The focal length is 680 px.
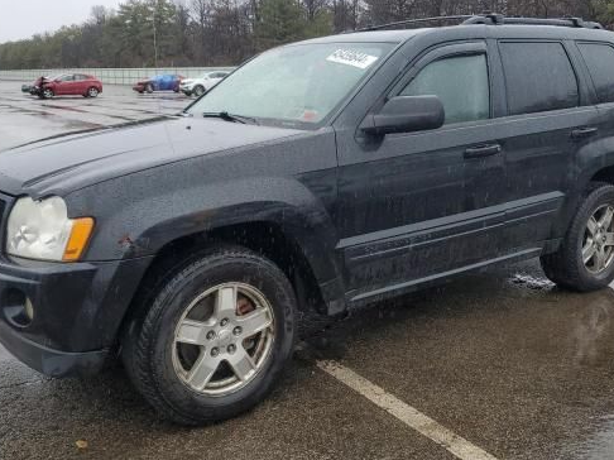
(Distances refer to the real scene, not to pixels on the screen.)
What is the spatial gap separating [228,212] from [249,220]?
0.12 metres

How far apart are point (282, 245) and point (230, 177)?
1.62 ft

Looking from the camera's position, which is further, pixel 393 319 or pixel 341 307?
pixel 393 319

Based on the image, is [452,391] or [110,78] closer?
[452,391]

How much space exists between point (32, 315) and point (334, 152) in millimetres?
1581

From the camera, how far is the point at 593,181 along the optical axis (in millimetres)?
4850

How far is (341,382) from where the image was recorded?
359cm

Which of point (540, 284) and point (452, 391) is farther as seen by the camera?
point (540, 284)

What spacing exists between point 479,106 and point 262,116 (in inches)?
51.6

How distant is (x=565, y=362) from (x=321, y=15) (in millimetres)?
76294

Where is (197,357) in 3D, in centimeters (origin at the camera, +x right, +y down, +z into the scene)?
(-51, 59, 316)

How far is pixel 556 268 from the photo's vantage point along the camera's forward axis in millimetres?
4845

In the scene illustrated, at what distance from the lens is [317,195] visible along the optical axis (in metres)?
3.32

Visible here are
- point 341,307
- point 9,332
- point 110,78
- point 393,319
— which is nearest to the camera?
point 9,332

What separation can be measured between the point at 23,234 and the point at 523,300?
11.3 feet

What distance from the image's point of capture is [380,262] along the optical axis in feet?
11.8

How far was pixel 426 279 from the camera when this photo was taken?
3878 mm

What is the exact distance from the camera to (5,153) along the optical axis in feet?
11.7

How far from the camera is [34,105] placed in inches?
1197

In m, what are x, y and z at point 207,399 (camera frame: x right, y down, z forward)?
(-0.46, 0.78, 3.12)

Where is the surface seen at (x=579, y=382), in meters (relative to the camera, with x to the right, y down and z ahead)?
(1.44, 0.80, 3.59)

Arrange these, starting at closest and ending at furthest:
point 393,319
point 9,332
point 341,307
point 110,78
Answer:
point 9,332 < point 341,307 < point 393,319 < point 110,78

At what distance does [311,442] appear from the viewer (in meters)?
3.03
